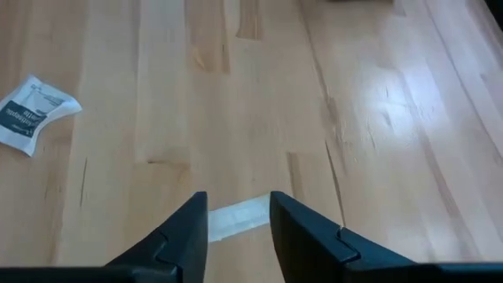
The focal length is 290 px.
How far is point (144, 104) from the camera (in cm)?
24.3
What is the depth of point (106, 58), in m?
0.250
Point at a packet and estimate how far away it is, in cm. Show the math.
Pixel: (36, 103)
Edges: (1, 141), (57, 89)
Span in pixels = √((57 − 1)² + (141 − 89)²) = 76 px
Real span ≈ 5.5 cm
Distance from the camera = focal length × real span ÷ span in pixels = 290 × 5.5 ÷ 76 = 21.0 cm
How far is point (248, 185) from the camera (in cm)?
23.9
